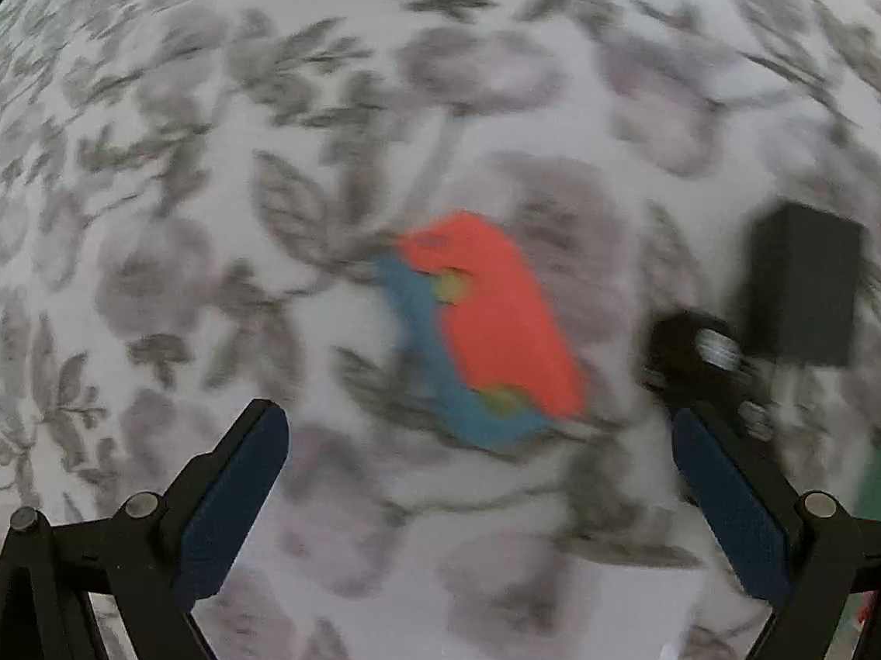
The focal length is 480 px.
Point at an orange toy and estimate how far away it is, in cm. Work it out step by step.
Location: (490, 316)
Edges: (436, 222), (528, 437)
Span in pixels = √((528 − 436)² + (437 − 222)²) = 234 px
True span ≈ 7.0 cm
Depth = focal length × true span ÷ span in pixels = 480 × 7.0 ÷ 234 = 14.4 cm
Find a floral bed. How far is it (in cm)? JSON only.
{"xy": [401, 10], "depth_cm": 19.3}
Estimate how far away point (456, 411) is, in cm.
13.7
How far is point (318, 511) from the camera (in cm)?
14.7
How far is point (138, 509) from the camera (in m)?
0.061
